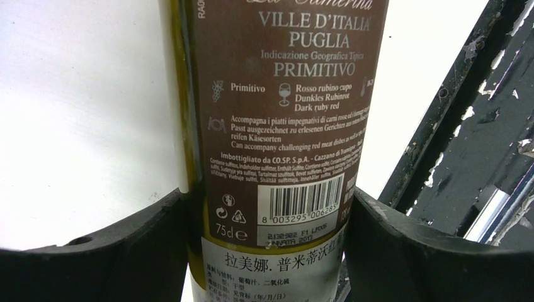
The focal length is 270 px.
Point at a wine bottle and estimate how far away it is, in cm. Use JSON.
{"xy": [271, 59], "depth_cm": 6.3}
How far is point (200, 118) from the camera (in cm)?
7.4
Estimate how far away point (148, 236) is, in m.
0.081
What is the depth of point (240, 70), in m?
0.065
